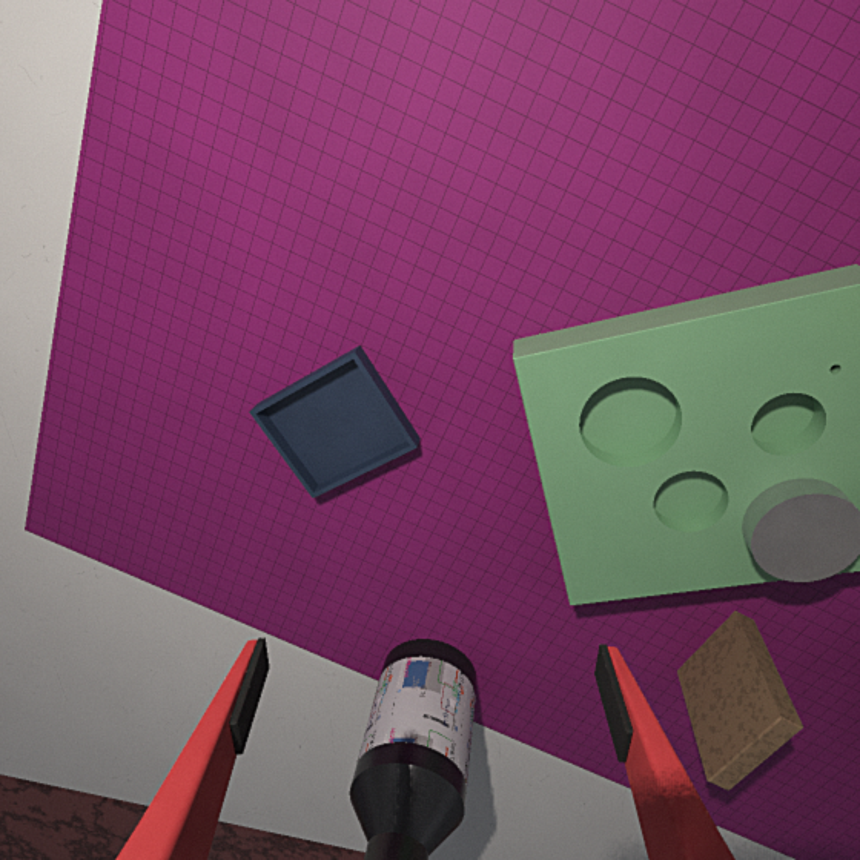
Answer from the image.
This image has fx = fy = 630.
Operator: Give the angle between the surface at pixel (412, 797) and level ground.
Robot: About 55°.
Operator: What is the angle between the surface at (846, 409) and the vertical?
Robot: About 90°.
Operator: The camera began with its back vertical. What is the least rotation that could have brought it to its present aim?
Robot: About 64°.
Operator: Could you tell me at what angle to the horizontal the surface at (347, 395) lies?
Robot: About 0°.
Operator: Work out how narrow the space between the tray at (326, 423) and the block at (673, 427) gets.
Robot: About 58 mm.
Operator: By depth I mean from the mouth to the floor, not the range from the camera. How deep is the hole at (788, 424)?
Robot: About 13 mm.
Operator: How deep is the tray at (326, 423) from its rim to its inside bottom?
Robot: About 9 mm.
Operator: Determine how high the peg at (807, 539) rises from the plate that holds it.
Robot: About 13 mm.
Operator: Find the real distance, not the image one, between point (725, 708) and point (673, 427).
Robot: About 149 mm.
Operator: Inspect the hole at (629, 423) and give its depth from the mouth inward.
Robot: About 12 mm.
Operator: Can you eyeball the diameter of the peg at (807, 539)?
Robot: About 47 mm.
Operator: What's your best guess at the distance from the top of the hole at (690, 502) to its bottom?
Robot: About 10 mm.
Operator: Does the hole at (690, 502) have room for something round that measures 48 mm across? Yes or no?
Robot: No.
